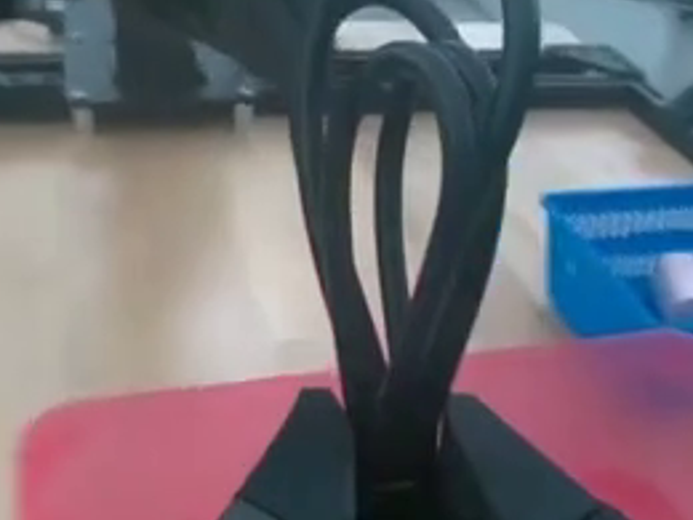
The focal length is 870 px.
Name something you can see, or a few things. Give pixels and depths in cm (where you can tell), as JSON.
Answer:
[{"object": "black coiled cable", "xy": [411, 124]}, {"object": "coil", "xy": [398, 398], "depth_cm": 9.3}]

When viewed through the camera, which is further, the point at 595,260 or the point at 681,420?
the point at 595,260

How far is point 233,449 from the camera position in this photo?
291 mm

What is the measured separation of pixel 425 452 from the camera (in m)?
0.09

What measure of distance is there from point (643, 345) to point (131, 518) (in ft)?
0.65

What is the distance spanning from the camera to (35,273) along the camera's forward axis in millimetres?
436

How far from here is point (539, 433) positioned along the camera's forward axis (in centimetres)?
33.5

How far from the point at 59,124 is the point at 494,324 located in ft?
1.05

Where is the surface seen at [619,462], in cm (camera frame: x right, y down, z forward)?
(11.4, 8.5, 35.9)

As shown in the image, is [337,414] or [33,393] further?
[33,393]

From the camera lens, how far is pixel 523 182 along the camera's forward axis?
0.57 metres

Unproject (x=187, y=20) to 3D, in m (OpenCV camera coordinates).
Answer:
(-0.051, -0.076, 0.280)

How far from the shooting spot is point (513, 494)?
7.7cm

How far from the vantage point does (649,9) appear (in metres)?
3.94

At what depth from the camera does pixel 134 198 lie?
1.659 feet

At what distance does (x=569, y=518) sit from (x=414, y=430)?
2.3cm

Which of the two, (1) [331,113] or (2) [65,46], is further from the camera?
(2) [65,46]

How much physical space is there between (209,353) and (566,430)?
6.41 inches
